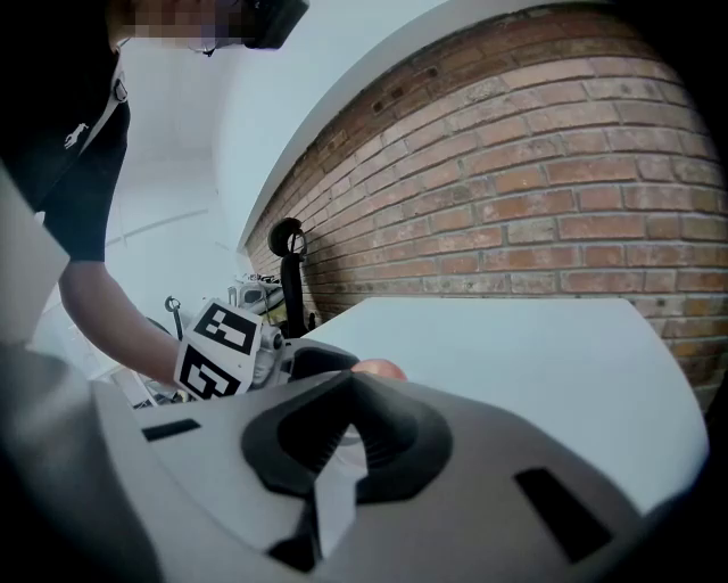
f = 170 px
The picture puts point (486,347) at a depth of 24.6 centimeters.
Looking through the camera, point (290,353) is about 19.6 centimeters away.
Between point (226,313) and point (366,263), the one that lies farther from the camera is point (366,263).
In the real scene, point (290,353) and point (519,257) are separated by 48.3 centimeters, point to point.
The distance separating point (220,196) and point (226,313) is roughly 256.2 centimeters.
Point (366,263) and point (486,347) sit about 48.2 centimeters from each other.
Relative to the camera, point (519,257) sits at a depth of 30.9 centimeters.
